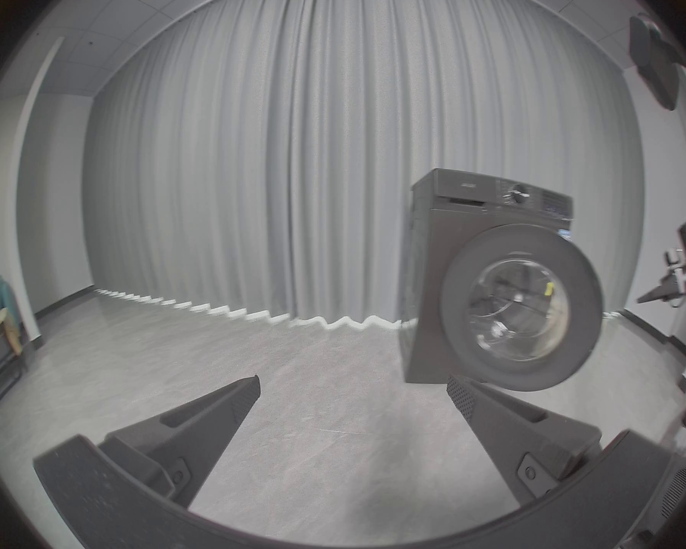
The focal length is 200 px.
**The surface at [336, 382] is it farther from camera than the surface at [179, 182]?**
nope

**From the camera, how far is the surface at [343, 294]?**
approximately 125.9 centimetres

**How far does the surface at [221, 213] lie from the point of view of this shot?**
approximately 115.9 centimetres

**how much deeper in the frame is the surface at [231, 324] than the surface at [448, 160]**
approximately 31.4 centimetres

**Under 200 centimetres from the camera, the surface at [488, 119]?**
yep

